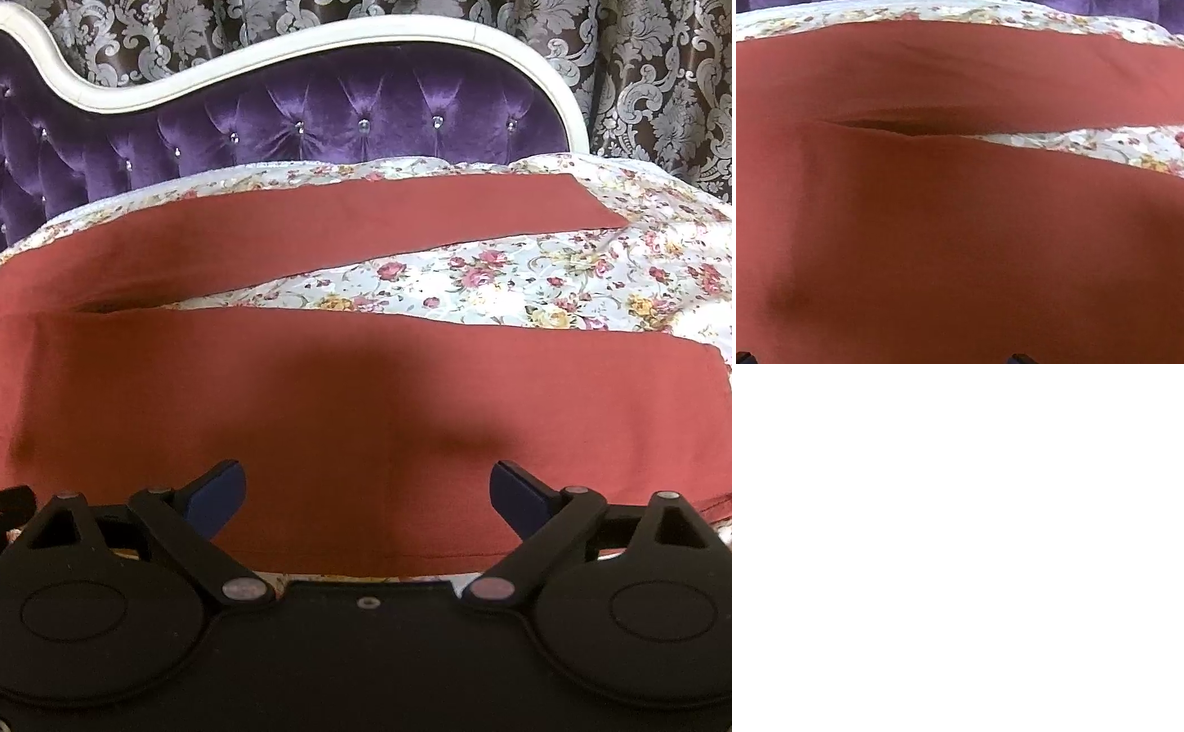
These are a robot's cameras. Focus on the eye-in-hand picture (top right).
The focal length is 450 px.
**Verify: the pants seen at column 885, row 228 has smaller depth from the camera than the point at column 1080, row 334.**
No

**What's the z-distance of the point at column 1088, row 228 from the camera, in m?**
0.28 metres

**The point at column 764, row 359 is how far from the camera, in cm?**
22 centimetres

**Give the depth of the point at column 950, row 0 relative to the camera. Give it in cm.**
55 centimetres

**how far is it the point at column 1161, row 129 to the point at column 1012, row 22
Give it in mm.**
231 millimetres

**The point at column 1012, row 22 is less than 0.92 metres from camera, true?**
Yes

